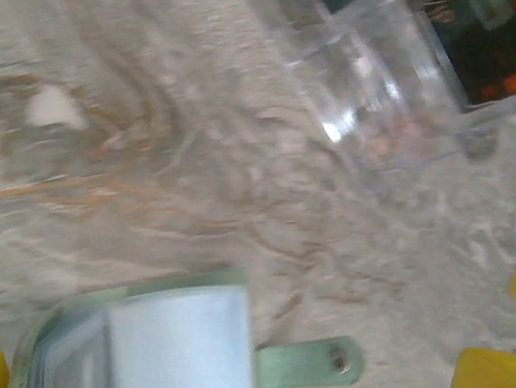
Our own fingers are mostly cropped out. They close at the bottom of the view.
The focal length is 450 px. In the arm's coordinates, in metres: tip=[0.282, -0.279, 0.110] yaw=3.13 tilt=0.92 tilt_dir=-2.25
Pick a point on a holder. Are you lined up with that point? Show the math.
Holder: pixel (144, 387)
Spot straight below the gripper: (77, 346)
Offset right in the picture ≈ 0.033 m
Offset up in the picture ≈ -0.019 m
Picture right, in the arm's axes = (cos(yaw), sin(yaw)) = (cos(3.13), sin(3.13)) = (-1.000, 0.012)
Picture up, in the arm's axes = (-sin(yaw), cos(yaw)) = (-0.012, -1.000)
Move = offset right * picture right + offset up * picture up = 0.033 * (-1.000, 0.012) + (-0.019) * (-0.012, -1.000) = (-0.033, 0.019) m
Goal = tip + move = (0.282, -0.279) + (-0.033, 0.019) = (0.249, -0.260) m
Distance to move = sqrt((-0.033)^2 + 0.019^2) = 0.038 m
Lined up (within 0.02 m)? 0.038 >= 0.02, so no
